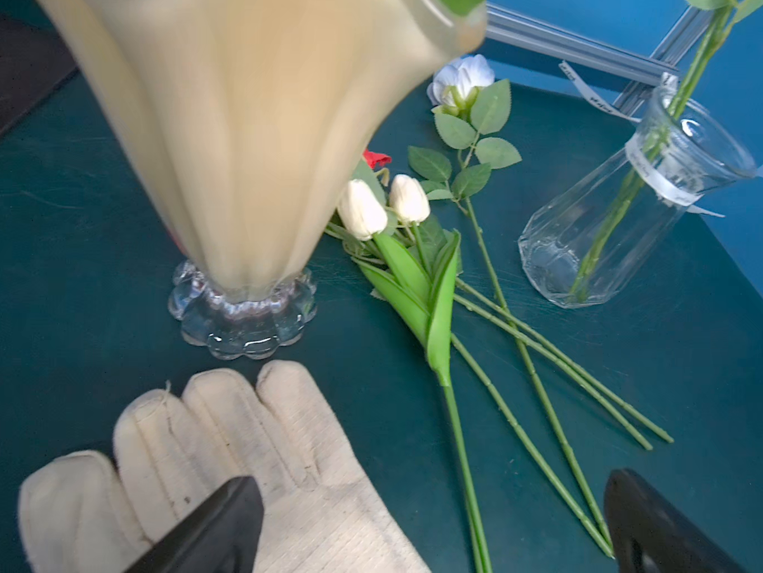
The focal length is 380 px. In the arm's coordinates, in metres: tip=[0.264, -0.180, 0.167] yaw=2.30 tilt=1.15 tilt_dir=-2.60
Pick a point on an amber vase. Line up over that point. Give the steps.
Amber vase: pixel (253, 106)
Spot straight below the gripper: (330, 521)
Offset right in the picture ≈ -0.064 m
Offset up in the picture ≈ 0.073 m
Picture right, in the arm's axes = (cos(yaw), sin(yaw)) = (cos(2.30), sin(2.30)) = (-0.666, 0.746)
Picture up, in the arm's axes = (-sin(yaw), cos(yaw)) = (-0.746, -0.666)
Move = offset right × picture right + offset up × picture up = -0.064 × (-0.666, 0.746) + 0.073 × (-0.746, -0.666) = (-0.012, -0.096) m
Target = tip + move = (0.264, -0.180) + (-0.012, -0.096) = (0.252, -0.276) m
Distance to move = √((-0.012)² + (-0.096)²) = 0.097 m
Already lined up (within 0.02 m)? 0.097 ≥ 0.02, so no
